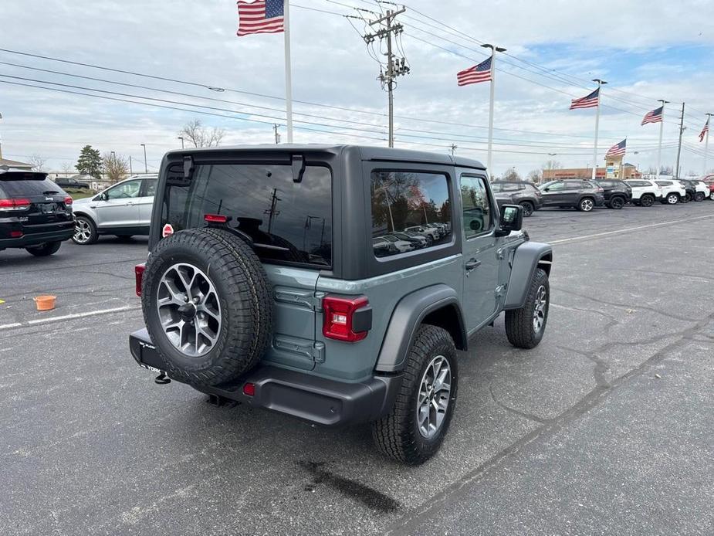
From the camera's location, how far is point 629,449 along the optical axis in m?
3.21

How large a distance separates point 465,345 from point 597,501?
121 centimetres

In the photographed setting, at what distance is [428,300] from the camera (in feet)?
9.70

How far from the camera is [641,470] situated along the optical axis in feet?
9.78

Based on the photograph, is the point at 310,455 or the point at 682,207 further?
the point at 682,207

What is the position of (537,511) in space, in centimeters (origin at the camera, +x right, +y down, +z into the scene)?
(92, 124, 260)

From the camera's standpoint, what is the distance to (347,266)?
2.55 m

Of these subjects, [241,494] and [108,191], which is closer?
[241,494]

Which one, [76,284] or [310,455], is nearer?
[310,455]

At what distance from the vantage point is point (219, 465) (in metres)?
3.00

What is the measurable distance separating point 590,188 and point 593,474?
2811 centimetres

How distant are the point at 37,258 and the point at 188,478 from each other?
9.45 metres

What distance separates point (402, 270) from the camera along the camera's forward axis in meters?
2.88

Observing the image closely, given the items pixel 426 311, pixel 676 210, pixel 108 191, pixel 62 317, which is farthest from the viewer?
pixel 676 210

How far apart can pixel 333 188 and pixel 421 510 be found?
171 centimetres

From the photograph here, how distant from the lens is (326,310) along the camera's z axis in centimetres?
259

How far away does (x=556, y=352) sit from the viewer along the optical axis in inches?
197

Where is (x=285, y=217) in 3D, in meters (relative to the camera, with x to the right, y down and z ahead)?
(-0.39, -0.28, 2.78)

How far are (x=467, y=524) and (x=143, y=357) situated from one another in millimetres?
2139

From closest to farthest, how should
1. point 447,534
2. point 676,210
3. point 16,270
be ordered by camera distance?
point 447,534 → point 16,270 → point 676,210

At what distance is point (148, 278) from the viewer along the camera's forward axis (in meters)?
2.84

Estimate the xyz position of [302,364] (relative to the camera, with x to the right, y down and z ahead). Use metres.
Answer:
(-0.30, 0.52, 2.75)

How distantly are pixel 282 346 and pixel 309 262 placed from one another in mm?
495
